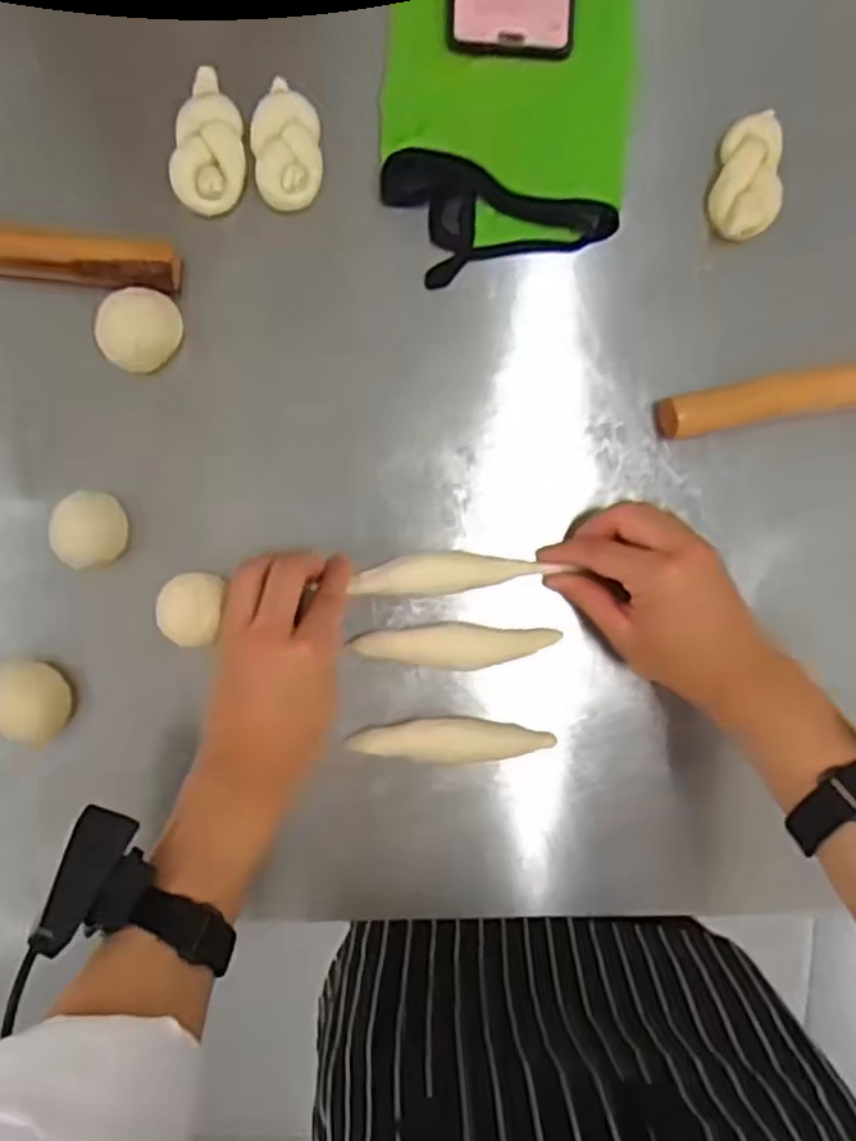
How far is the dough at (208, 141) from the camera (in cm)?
50.5
